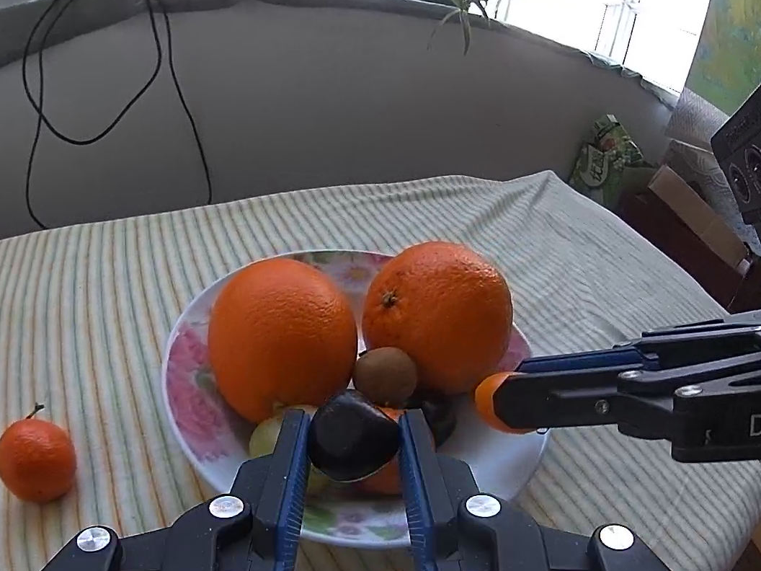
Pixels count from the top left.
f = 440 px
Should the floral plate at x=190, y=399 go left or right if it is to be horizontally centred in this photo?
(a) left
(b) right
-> (b)
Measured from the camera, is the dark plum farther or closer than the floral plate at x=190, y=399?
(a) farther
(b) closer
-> (b)
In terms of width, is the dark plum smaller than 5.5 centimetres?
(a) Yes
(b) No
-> (a)
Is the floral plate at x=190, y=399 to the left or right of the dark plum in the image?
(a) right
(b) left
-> (b)
